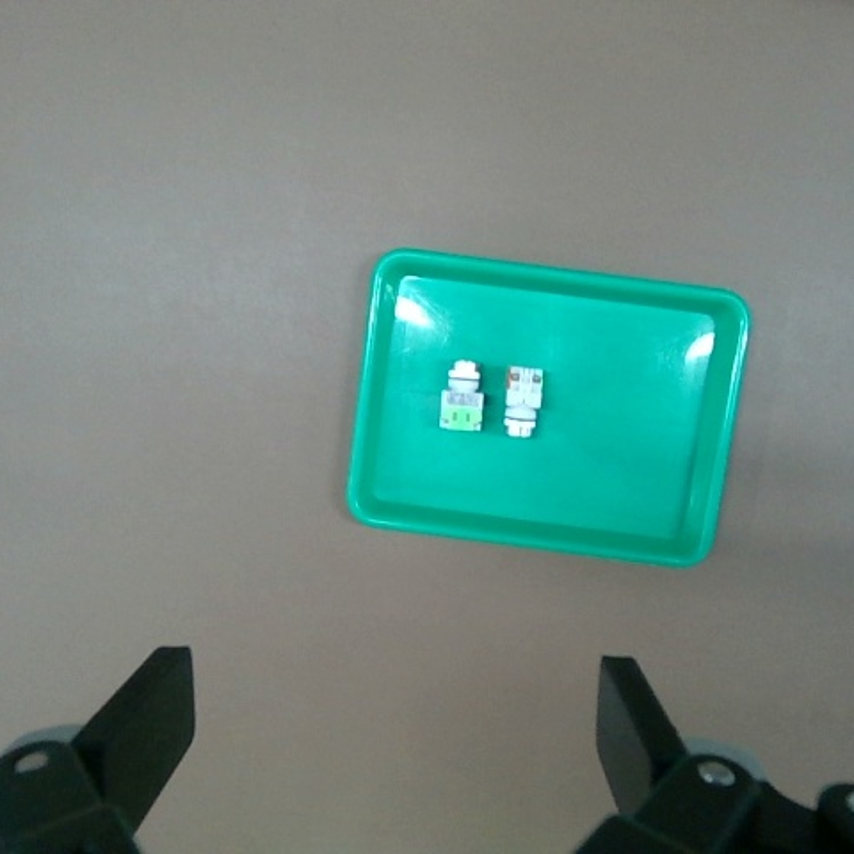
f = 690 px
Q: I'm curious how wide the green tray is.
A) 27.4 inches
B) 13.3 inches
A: B
